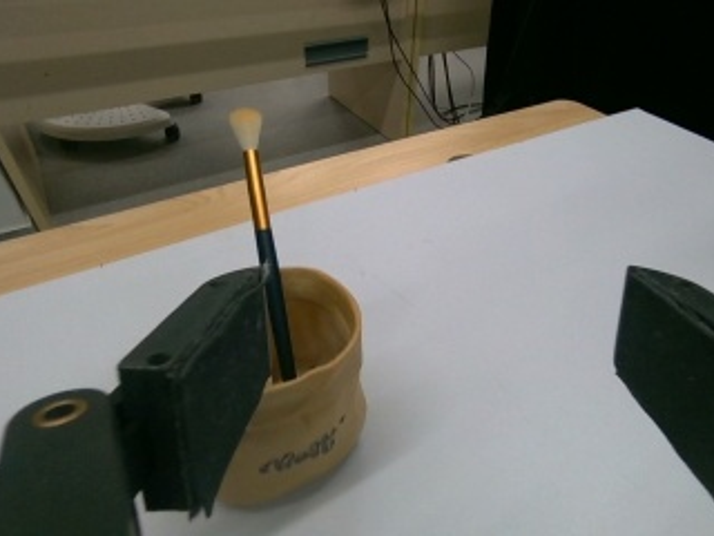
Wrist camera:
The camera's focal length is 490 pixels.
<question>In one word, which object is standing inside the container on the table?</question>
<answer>Brush</answer>
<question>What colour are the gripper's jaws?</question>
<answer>Black or very dark grey</answer>
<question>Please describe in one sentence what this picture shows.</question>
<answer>A slender brush stands in a tan, cup-like holder on a white-topped table, framed by the dark jaws of a gripper, with office furniture and cables in the background.</answer>
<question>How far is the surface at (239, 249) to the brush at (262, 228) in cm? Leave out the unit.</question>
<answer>15.7</answer>
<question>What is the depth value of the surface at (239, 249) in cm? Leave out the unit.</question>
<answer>35.9</answer>
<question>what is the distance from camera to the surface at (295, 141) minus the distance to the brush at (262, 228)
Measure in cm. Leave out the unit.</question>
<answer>160.0</answer>
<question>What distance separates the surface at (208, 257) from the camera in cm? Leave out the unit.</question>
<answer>35.2</answer>
